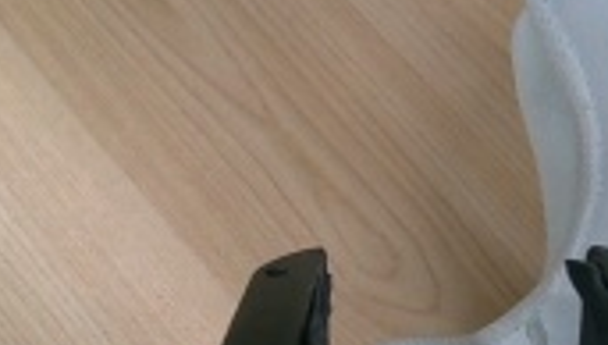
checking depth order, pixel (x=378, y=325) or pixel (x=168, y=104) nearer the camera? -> pixel (x=378, y=325)
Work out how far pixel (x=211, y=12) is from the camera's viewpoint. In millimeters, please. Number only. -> 226
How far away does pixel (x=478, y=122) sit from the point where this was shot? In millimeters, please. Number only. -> 200
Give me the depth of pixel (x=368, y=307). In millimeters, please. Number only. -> 192
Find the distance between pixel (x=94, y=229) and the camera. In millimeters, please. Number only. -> 215
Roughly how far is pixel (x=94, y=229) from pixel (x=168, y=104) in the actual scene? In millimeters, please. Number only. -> 39
